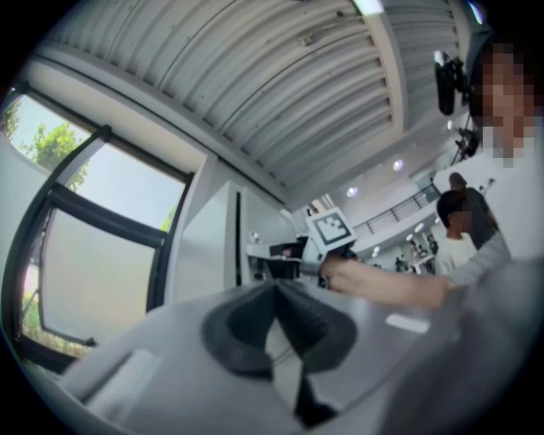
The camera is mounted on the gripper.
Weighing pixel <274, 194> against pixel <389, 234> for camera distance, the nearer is pixel <274, 194>.
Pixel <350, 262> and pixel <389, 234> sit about 735.5 cm from each other.
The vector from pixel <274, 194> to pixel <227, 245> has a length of 148.1 cm.
